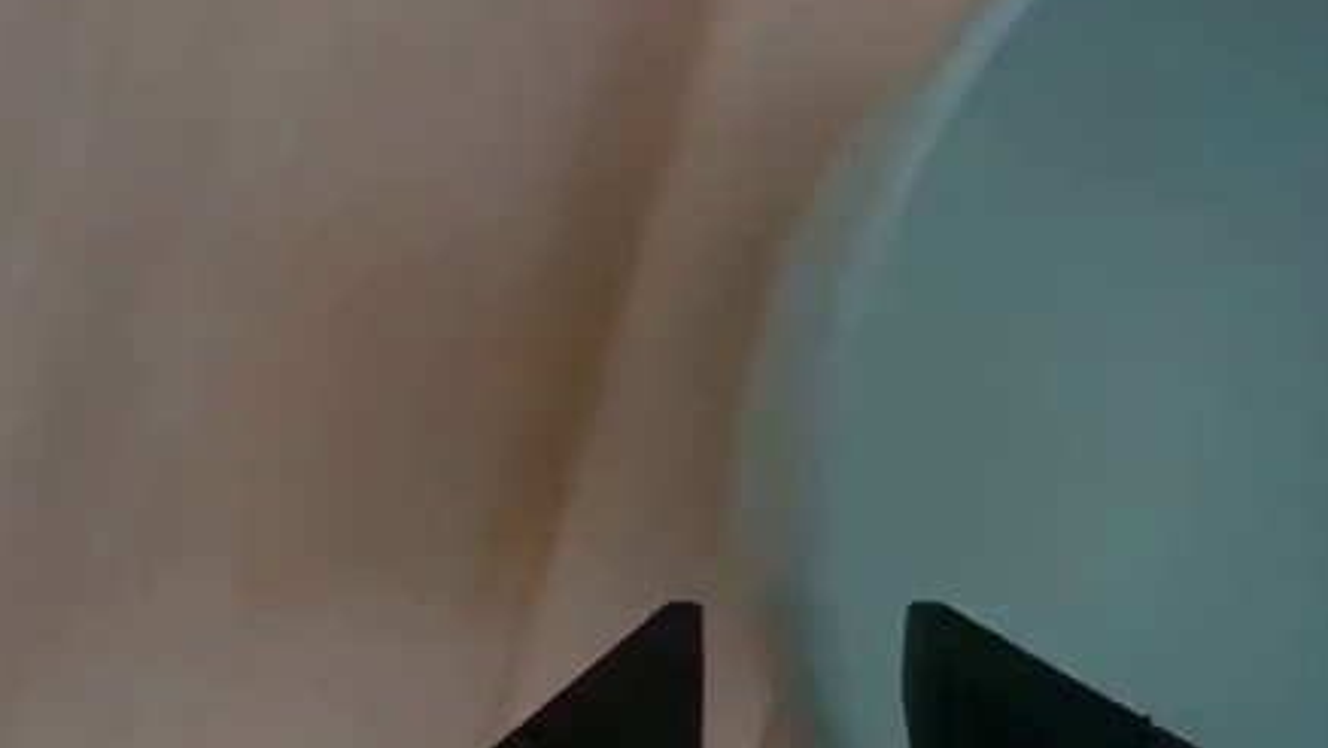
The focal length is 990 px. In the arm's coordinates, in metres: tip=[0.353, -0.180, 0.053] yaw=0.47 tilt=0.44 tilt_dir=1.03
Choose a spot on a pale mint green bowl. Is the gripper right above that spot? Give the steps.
Pale mint green bowl: pixel (1220, 405)
Spot straight below the gripper: (641, 550)
Gap right in the image ≈ 0.102 m
Gap up in the image ≈ 0.024 m
Image right, in the arm's axes = (cos(yaw), sin(yaw)) = (cos(0.47), sin(0.47)) = (0.892, 0.453)
Image up, in the arm's axes = (-sin(yaw), cos(yaw)) = (-0.453, 0.892)
Move = gap right × image right + gap up × image up = 0.102 × (0.892, 0.453) + 0.024 × (-0.453, 0.892) = (0.080, 0.068) m
Goal = tip + move = (0.353, -0.180) + (0.080, 0.068) = (0.433, -0.112) m
Length of the move = √(0.080² + 0.068²) = 0.105 m
Lined up (within 0.02 m)? 0.105 ≥ 0.02, so no
